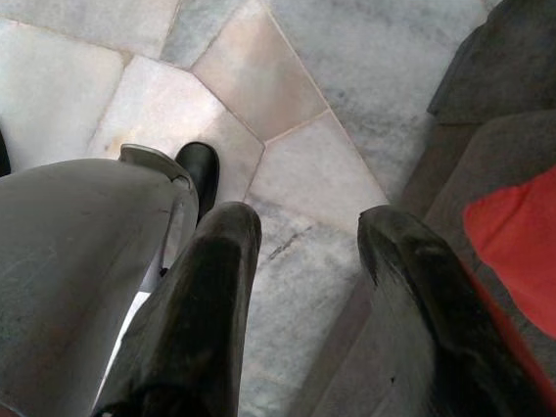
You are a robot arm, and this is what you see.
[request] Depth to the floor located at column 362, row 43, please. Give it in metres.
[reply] 0.582 m or so.
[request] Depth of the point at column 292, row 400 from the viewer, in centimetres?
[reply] Looks like 70.9 cm.
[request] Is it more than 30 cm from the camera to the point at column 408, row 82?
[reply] yes
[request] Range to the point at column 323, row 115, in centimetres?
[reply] I'd say 60.4 cm.
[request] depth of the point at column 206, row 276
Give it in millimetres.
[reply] 64 mm.
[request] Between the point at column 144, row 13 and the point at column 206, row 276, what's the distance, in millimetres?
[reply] They're about 587 mm apart.
